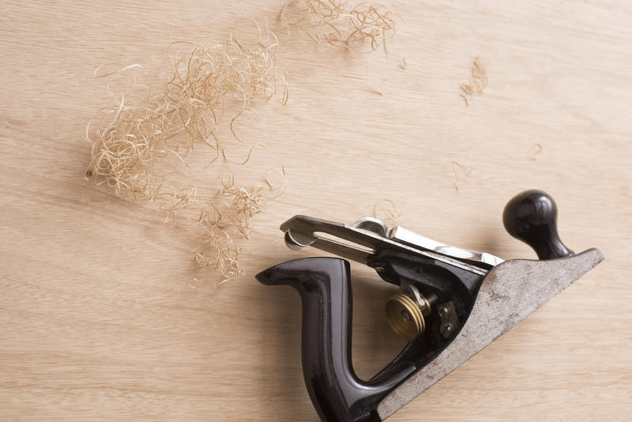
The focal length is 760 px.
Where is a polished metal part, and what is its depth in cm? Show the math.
Position in the image: (355, 241)
Edge pixels: (280, 227), (486, 269)
Apparent span = √((486 − 280)² + (269 − 227)²) = 210 px
True span ≈ 15.3 cm
Distance from the camera = focal length × true span / apparent span = 760 × 15.3 / 210 = 55.4 cm
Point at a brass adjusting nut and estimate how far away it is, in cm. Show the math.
Position in the image: (407, 315)
Edge pixels: (400, 293), (414, 339)
Apparent span = √((414 − 400)² + (339 − 293)²) = 48 px
True span ≈ 3.6 cm
Distance from the camera = focal length × true span / apparent span = 760 × 3.6 / 48 = 57.0 cm
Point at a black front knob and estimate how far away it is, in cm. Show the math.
Position in the image: (535, 224)
Edge pixels: (515, 196), (559, 257)
Apparent span = √((559 − 515)² + (257 − 196)²) = 75 px
True span ≈ 5.9 cm
Distance from the camera = focal length × true span / apparent span = 760 × 5.9 / 75 = 59.8 cm
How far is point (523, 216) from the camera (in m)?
0.596
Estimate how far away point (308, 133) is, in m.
0.604
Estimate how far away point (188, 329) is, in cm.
56.6
